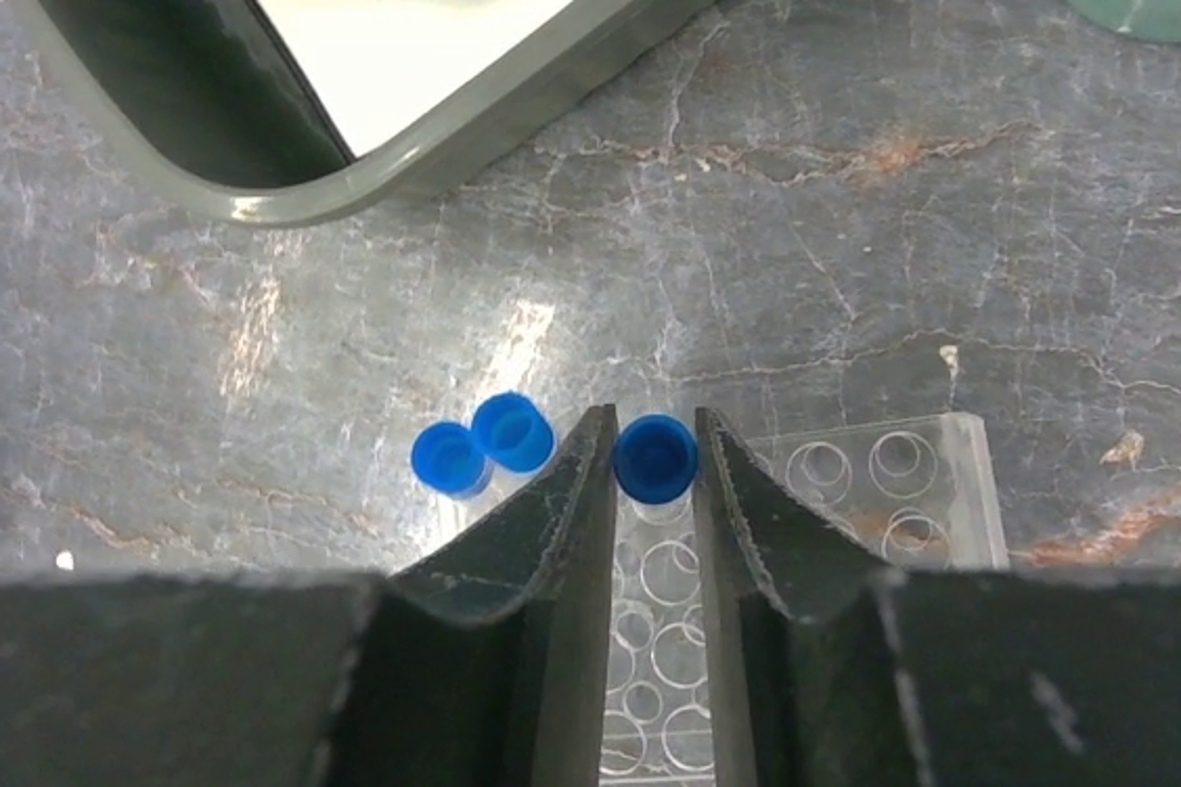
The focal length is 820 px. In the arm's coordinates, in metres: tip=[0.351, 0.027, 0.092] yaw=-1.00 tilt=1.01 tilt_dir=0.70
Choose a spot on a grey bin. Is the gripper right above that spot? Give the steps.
Grey bin: pixel (160, 47)
Where the gripper would land: (655, 430)
Gap right in the image: about -0.157 m
Gap up in the image: about 0.110 m
Image right, in the arm's axes = (cos(yaw), sin(yaw)) = (cos(-1.00), sin(-1.00)) = (0.540, -0.841)
Image up, in the arm's axes = (-sin(yaw), cos(yaw)) = (0.841, 0.540)
Move = gap right * image right + gap up * image up = -0.157 * (0.540, -0.841) + 0.110 * (0.841, 0.540) = (0.008, 0.191) m
Goal = tip + move = (0.351, 0.027) + (0.008, 0.191) = (0.359, 0.218) m
Distance to move = sqrt(0.008^2 + 0.191^2) = 0.191 m
Lined up (within 0.02 m)? 0.191 >= 0.02, so no
